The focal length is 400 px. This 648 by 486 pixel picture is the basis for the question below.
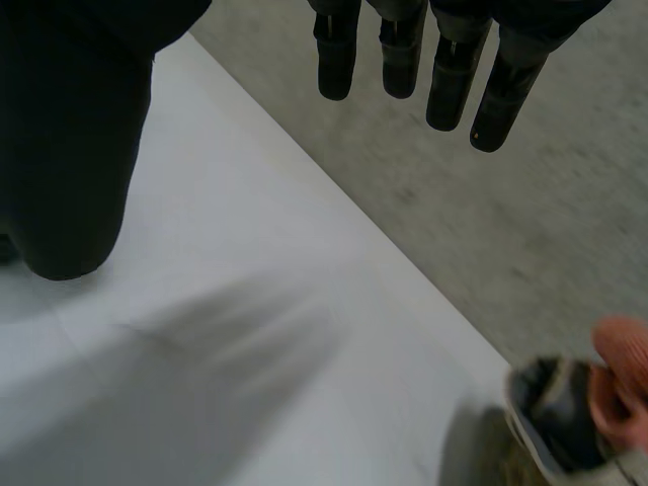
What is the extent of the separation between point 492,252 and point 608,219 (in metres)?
0.156

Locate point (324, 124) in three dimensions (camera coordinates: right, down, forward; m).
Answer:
(0.007, -0.204, 0.703)

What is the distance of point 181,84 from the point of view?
53.3cm

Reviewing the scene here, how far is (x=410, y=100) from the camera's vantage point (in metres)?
0.639

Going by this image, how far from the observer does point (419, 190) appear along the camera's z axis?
650mm

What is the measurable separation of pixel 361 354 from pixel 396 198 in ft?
1.223

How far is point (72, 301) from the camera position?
203 millimetres

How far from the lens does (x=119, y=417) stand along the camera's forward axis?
6.99 inches

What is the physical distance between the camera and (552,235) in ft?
1.898

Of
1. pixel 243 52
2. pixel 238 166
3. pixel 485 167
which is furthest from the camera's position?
pixel 243 52

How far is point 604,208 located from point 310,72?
1.660ft

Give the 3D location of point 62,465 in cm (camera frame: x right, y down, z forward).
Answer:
(-9.9, 8.7, 15.2)

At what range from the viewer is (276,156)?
23.14 inches

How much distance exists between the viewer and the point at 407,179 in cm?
65.6

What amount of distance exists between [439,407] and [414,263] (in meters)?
0.324

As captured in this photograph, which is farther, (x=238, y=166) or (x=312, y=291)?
(x=238, y=166)

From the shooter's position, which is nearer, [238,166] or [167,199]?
[167,199]

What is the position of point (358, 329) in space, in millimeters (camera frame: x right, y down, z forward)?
(36, 84, 374)

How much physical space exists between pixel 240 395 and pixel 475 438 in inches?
10.03

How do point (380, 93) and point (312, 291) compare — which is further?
point (380, 93)

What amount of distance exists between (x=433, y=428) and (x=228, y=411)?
20.1 cm

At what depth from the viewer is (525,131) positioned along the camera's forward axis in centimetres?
57.5

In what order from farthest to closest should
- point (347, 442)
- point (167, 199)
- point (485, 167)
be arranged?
point (485, 167), point (167, 199), point (347, 442)
